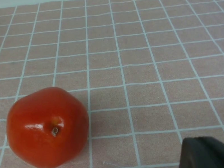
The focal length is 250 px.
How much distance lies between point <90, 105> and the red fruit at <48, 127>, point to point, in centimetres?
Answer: 11.4
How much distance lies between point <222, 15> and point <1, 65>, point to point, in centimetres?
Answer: 37.6
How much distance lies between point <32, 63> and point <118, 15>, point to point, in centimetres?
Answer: 19.0
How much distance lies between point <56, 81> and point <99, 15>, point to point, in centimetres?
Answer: 18.9
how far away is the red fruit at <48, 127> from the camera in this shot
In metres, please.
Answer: 0.212
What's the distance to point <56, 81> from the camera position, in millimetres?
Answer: 358
